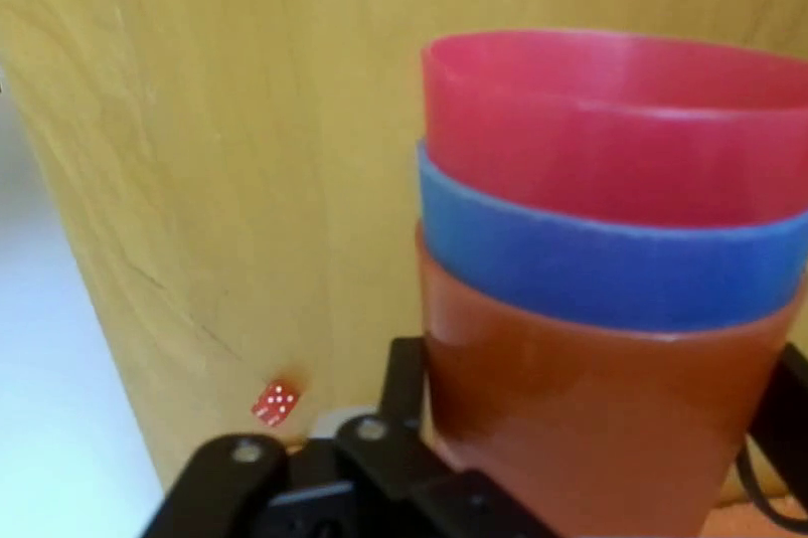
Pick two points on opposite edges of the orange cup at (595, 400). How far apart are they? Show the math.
Actual span ≈ 6.2 cm
Opposite edges: (428, 369), (746, 429)
Span in pixels = sqrt((746 - 428)^2 + (429 - 369)^2) = 324 px
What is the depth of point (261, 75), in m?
0.252
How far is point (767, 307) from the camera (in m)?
0.120
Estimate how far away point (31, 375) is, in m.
0.763
